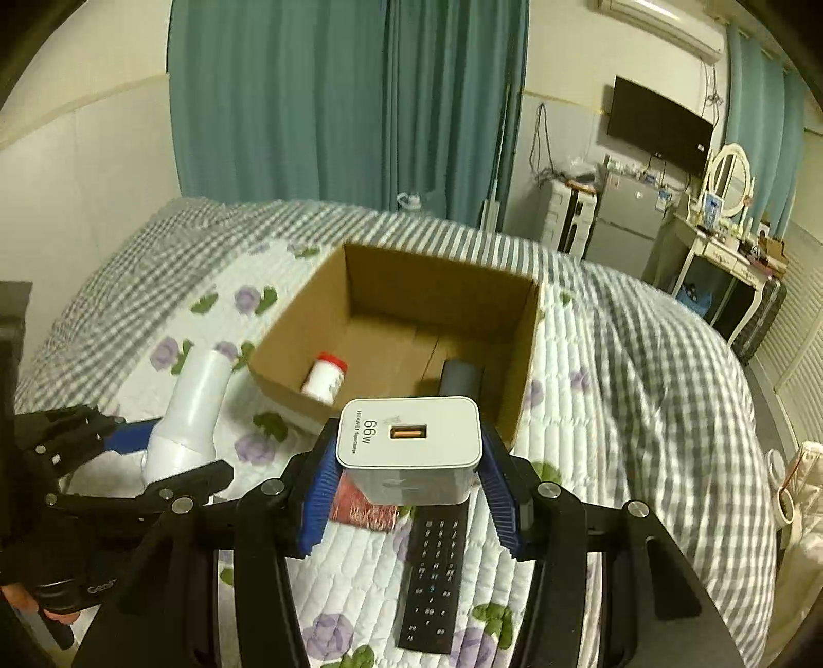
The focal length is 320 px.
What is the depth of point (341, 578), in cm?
20.9
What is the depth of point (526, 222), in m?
1.96
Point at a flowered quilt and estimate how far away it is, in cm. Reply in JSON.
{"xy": [618, 411], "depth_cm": 29.1}
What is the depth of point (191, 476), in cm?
11.3
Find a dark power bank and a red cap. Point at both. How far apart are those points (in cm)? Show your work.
Dark power bank: at (461, 378), depth ~ 31.1 cm
Red cap: at (333, 360), depth ~ 33.1 cm
Offset across the image ~ 13.3 cm
Depth offset = 33.1 - 31.1 = 2.0 cm
Straight-line distance = sqrt(offset across the image**2 + depth offset**2) = sqrt(13.3**2 + 2.0**2) = 13.4 cm
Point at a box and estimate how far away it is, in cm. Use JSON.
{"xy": [299, 334], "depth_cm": 30.4}
